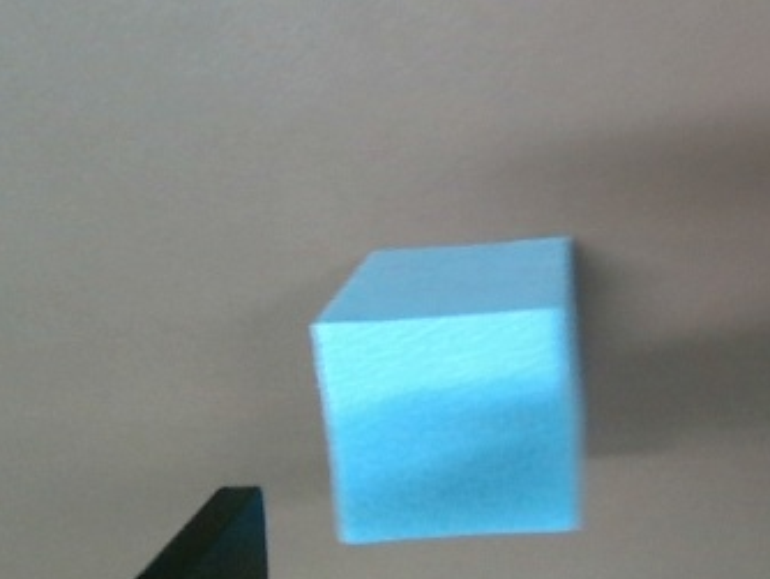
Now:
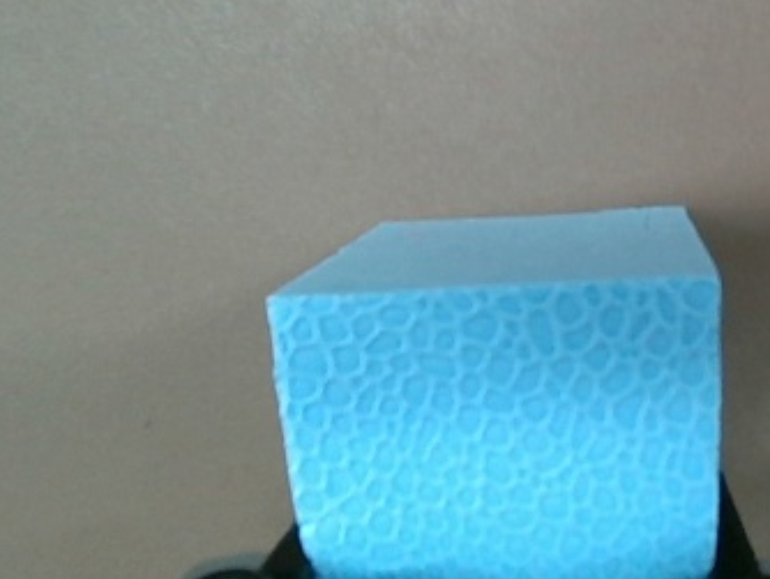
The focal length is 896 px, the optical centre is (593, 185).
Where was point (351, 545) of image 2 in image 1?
[354, 445]
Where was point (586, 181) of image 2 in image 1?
[493, 215]
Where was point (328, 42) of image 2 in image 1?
[322, 128]
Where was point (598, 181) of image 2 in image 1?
[500, 215]
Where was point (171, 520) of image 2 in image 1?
[230, 431]
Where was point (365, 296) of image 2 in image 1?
[357, 316]
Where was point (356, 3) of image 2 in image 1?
[339, 103]
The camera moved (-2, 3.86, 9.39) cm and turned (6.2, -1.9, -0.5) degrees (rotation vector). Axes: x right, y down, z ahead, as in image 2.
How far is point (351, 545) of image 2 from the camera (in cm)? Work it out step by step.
In image 1: (354, 445)
Lens distortion: small
Corrected for the turn = (354, 445) rotated by (-6.2, 1.9, 0.5) degrees = (374, 549)
Disparity in x = 374 - 351 = 23 px
Pixels from centre = 374 - 593 = -219 px
Depth = (focal length * move right - pixels from centre * move ahead) / disparity = (896 * (-2) - (-219) * 9.39) / 23 = (-1792 - (-2056.41)) / 23 = 264.41 / 23 = 11.5 cm
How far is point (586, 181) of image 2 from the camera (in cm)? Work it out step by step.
In image 1: (493, 215)
Lens distortion: small
Corrected for the turn = (493, 215) rotated by (-6.2, 1.9, 0.5) degrees = (522, 312)
Disparity in y = 312 - 181 = 131 px
Pixels from centre = 312 - 185 = 127 px
Depth = (focal length * move down - pixels from centre * move ahead) / disparity = (896 * 3.86 - 127 * 9.39) / 131 = (3458.56 - 1192.53) / 131 = 2266.03 / 131 = 17.3 cm
